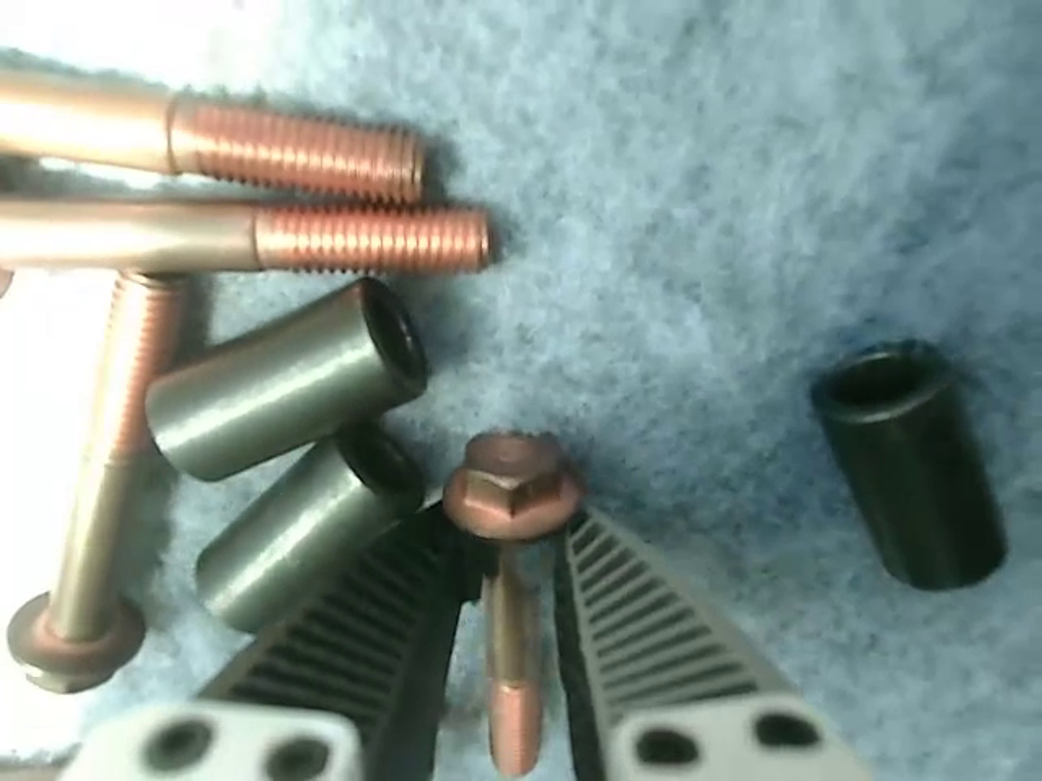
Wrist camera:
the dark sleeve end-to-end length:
38mm
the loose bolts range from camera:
99mm
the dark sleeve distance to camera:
101mm
